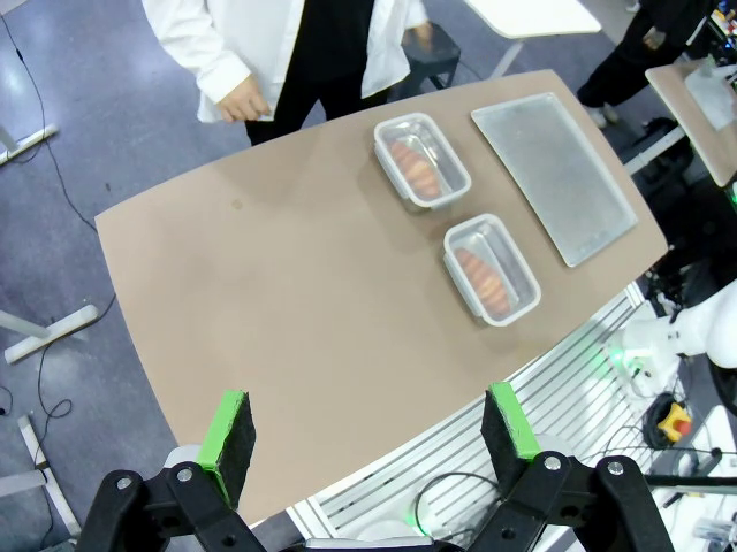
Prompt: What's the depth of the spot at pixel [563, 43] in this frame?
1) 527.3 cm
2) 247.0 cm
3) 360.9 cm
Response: 2

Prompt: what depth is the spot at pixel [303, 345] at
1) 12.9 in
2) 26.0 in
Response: 2

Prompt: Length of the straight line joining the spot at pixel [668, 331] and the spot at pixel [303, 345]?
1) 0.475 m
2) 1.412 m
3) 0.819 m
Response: 3

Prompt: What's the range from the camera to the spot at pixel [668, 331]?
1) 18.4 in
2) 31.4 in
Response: 2

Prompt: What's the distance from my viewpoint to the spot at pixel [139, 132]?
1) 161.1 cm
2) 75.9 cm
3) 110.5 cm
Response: 1

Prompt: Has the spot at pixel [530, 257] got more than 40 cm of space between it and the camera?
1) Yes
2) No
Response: 1

